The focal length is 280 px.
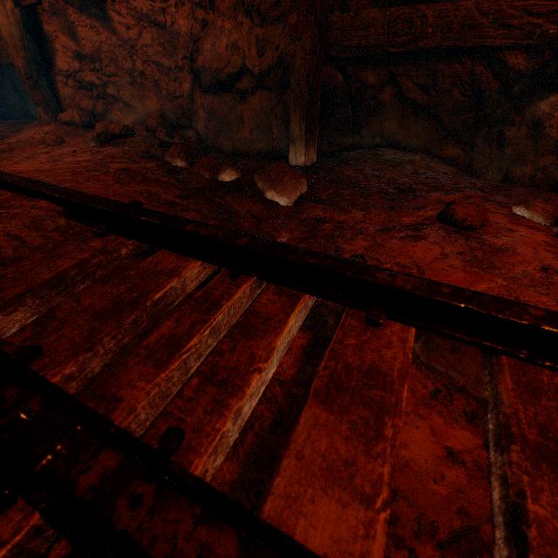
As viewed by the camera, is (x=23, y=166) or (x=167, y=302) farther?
(x=23, y=166)

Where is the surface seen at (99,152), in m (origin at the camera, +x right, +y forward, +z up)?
(-1.84, 2.87, 1.30)

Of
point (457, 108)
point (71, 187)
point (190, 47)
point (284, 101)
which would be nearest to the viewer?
point (71, 187)

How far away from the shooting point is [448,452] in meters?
0.65

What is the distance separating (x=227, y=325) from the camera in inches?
35.6

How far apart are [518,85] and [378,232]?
1840mm

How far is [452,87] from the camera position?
7.75 feet

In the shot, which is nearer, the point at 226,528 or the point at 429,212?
the point at 226,528

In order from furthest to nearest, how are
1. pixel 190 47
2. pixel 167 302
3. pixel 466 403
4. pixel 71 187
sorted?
pixel 190 47
pixel 71 187
pixel 167 302
pixel 466 403

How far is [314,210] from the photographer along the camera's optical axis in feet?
6.31

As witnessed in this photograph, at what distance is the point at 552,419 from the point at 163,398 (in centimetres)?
88

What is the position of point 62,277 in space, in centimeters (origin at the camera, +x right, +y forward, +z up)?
(-78, 100, 0)

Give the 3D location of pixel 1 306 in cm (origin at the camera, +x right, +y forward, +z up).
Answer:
(-87, 87, -9)

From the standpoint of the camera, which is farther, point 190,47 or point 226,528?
point 190,47

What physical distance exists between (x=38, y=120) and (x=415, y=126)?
5300 millimetres

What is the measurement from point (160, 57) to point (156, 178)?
2.60 m

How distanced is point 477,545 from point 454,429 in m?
0.21

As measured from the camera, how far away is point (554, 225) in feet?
4.57

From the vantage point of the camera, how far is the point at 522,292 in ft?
3.20

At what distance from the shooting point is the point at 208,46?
9.91ft

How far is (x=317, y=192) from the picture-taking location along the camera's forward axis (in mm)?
2145

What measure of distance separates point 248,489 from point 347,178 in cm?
222

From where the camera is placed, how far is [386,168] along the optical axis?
8.19 ft
